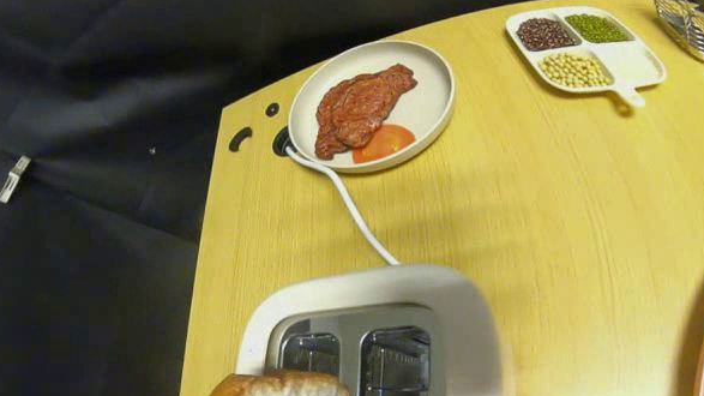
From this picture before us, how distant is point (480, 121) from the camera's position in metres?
0.379

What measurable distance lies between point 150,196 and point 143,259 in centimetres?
16.5

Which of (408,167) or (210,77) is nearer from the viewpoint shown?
(408,167)

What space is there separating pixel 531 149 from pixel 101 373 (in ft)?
2.547

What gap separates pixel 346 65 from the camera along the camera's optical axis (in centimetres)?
49.3

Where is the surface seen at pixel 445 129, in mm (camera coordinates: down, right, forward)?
(-83, 98, 396)

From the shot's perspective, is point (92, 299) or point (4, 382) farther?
point (92, 299)

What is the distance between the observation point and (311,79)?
49.4cm

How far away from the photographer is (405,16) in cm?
51.3

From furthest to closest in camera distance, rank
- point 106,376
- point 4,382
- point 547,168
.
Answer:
point 106,376 → point 4,382 → point 547,168

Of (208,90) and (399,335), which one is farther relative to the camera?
(208,90)

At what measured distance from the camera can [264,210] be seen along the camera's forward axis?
459 millimetres

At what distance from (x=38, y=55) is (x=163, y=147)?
1.120 ft

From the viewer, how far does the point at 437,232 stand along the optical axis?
343 mm

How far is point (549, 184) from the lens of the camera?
313 millimetres

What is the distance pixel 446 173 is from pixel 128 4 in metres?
0.486

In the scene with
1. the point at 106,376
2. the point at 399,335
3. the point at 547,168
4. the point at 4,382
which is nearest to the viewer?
the point at 399,335

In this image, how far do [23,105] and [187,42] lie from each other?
0.348m

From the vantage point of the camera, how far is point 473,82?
1.340 ft

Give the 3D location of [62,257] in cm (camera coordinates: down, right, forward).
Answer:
(10.7, -53.8, 58.8)

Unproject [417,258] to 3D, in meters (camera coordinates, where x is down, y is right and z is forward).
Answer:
(0.058, 0.059, 0.337)

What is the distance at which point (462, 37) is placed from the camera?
451 mm

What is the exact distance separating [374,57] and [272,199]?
9.72 inches
